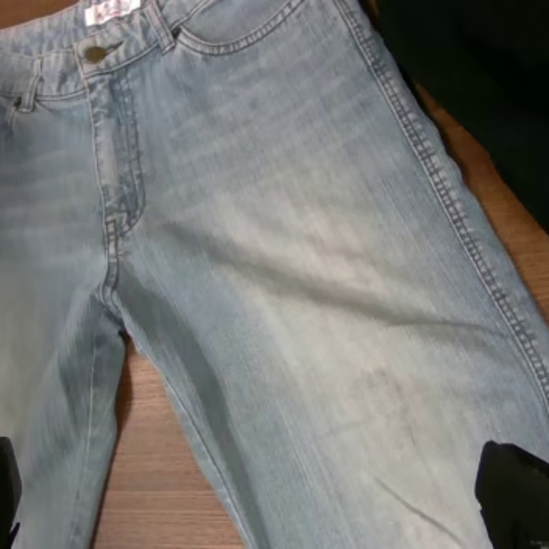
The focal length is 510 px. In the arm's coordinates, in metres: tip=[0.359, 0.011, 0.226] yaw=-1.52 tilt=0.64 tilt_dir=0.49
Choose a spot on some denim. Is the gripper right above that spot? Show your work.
Denim: pixel (192, 194)
Going straight down, the gripper lands at: (374, 386)
Gap right in the picture ≈ -0.130 m
Gap up in the picture ≈ 0.138 m
Picture right, in the arm's axes = (cos(yaw), sin(yaw)) = (cos(-1.52), sin(-1.52)) = (0.051, -0.999)
Picture up, in the arm's axes = (-sin(yaw), cos(yaw)) = (0.999, 0.051)
Move = gap right × picture right + gap up × picture up = -0.130 × (0.051, -0.999) + 0.138 × (0.999, 0.051) = (0.131, 0.137) m
Goal = tip + move = (0.359, 0.011) + (0.131, 0.137) = (0.490, 0.148) m
Distance to move = √(0.131² + 0.137²) = 0.190 m
Lined up (within 0.02 m)? 0.190 ≥ 0.02, so no
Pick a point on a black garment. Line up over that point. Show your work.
Black garment: pixel (507, 56)
Going straight down, the gripper lands at: (374, 386)
Gap right in the picture ≈ 0.083 m
Gap up in the picture ≈ 0.186 m
Picture right, in the arm's axes = (cos(yaw), sin(yaw)) = (cos(-1.52), sin(-1.52)) = (0.051, -0.999)
Picture up, in the arm's axes = (-sin(yaw), cos(yaw)) = (0.999, 0.051)
Move = gap right × picture right + gap up × picture up = 0.083 × (0.051, -0.999) + 0.186 × (0.999, 0.051) = (0.190, -0.073) m
Goal = tip + move = (0.359, 0.011) + (0.190, -0.073) = (0.549, -0.062) m
Distance to move = √(0.190² + (-0.073)²) = 0.204 m
Lined up before the move (within 0.02 m)? 0.204 ≥ 0.02, so no
